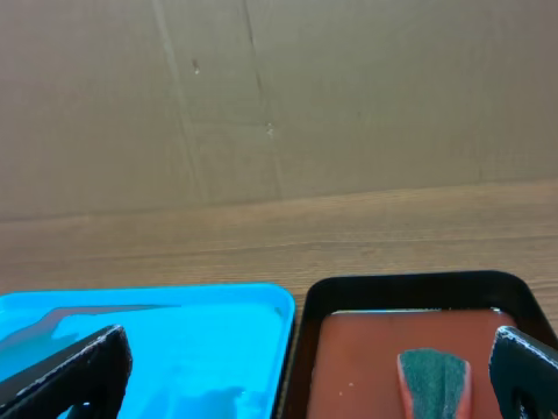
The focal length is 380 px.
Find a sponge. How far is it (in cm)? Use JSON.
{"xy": [434, 371], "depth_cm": 26.5}
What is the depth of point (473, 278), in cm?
33.5
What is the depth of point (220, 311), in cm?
40.5
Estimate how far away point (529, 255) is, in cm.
41.3
